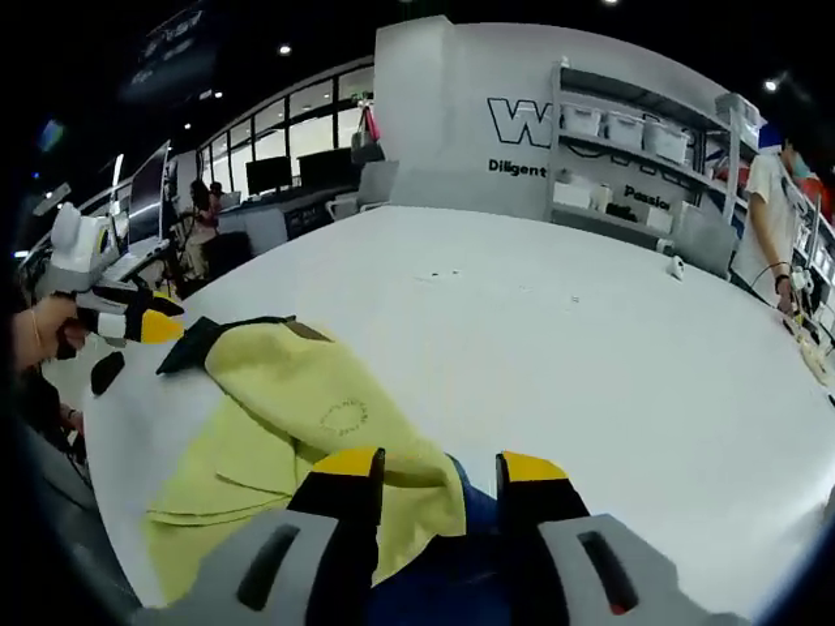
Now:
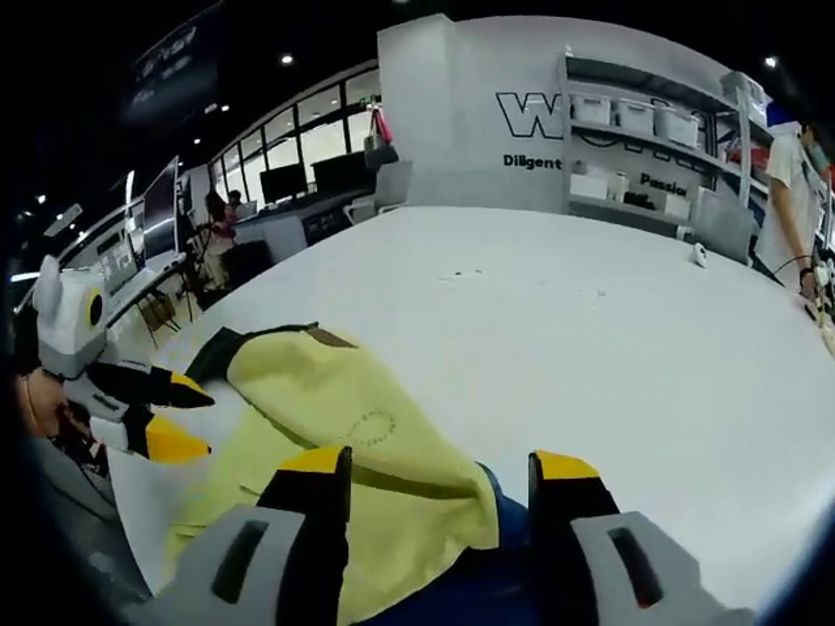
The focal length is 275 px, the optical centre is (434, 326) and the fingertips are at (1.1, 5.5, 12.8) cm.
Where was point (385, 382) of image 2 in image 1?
[359, 375]
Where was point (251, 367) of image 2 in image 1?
[226, 356]
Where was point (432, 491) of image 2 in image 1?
[401, 479]
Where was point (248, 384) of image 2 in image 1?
[223, 373]
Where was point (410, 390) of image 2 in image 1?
[383, 384]
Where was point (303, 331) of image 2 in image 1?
[281, 324]
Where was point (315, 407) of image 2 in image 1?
[288, 397]
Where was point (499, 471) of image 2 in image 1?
[466, 463]
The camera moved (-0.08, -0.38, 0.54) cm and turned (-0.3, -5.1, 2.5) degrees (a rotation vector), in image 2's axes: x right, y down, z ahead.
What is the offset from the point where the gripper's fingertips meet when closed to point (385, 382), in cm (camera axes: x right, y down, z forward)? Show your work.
In image 1: (359, 375)
Lens distortion: small
With the camera's turn undone = (359, 375) rotated by (0.3, 5.1, -2.5) degrees = (387, 375)
Parallax in y = 375 − 382 = -7 px, too small to triangulate
Depth by eye ≈ 20.5 cm
Right of the camera = (x − centre x) × depth / focal length = (385 − 434) × 20.5 / 275 = -3.7 cm
Down from the camera = (y − centre y) × depth / focal length = (382 − 326) × 20.5 / 275 = 4.2 cm
From the fingertips = (right, down, depth) − fingertips = (-3.7, 4.2, 20.5) − (1.1, 5.5, 12.8) = (-4.8, -1.3, 7.7) cm
Between the fingers? no
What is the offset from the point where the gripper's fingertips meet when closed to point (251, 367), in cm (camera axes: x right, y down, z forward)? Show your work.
In image 1: (226, 356)
Lens distortion: too large to triangulate
Depth by eye ≈ 24.0 cm
Right of the camera ≈ -19.2 cm
Down from the camera ≈ 4.3 cm
From the fingertips = (right, down, depth) − fingertips = (-19.2, 4.3, 24.0) − (1.1, 5.5, 12.8) = (-20.3, -1.2, 11.2) cm
Between the fingers? no
